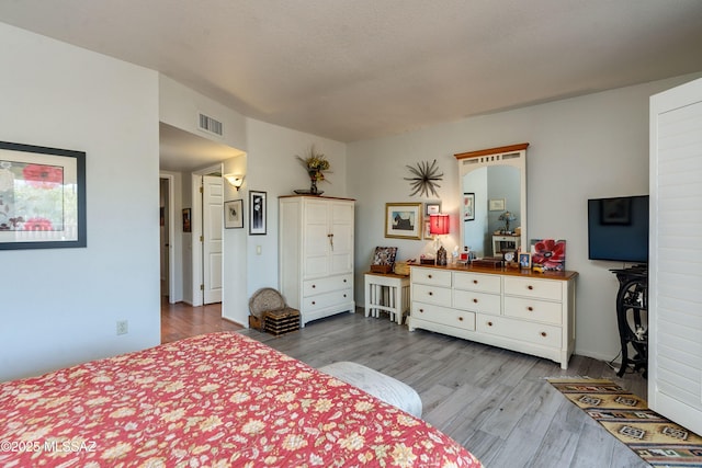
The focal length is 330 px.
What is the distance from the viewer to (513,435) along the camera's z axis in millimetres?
2008

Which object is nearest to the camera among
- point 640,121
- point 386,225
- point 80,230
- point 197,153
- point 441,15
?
point 441,15

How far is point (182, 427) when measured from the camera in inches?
41.1

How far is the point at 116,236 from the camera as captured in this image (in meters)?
2.62

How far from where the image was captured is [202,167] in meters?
4.92

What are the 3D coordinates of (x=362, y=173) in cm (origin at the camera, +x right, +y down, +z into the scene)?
(18, -93, 509)

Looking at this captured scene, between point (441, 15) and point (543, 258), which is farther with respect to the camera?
point (543, 258)

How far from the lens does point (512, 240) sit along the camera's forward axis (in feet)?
12.0

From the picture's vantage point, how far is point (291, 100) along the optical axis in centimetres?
340

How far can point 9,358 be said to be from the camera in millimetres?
2150

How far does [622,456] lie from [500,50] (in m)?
2.66

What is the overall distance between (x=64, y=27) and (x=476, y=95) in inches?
130

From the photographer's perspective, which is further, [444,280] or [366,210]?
[366,210]

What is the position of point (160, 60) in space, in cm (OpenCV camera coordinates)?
(-150, -136, 259)

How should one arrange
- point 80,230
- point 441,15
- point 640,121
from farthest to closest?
point 640,121 > point 80,230 > point 441,15

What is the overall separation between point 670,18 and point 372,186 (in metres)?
3.44

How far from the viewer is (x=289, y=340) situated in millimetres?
3670

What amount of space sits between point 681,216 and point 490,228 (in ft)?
6.04

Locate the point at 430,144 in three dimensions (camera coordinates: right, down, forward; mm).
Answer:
(1046, -1183, 4340)

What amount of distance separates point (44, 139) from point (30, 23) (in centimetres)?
72

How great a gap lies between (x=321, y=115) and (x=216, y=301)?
345 centimetres

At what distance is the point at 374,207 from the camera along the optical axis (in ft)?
16.3

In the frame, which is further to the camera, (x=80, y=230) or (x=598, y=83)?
(x=598, y=83)
